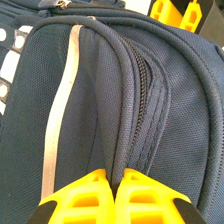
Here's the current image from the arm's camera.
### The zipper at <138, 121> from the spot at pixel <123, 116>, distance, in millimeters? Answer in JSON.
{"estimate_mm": 9}

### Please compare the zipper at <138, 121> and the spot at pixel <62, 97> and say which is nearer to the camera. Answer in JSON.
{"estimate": "zipper at <138, 121>"}

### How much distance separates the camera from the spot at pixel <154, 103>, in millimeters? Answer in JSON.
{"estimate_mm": 86}

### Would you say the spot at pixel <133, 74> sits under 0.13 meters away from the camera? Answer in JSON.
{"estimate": true}

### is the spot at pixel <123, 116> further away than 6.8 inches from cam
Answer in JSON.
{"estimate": false}

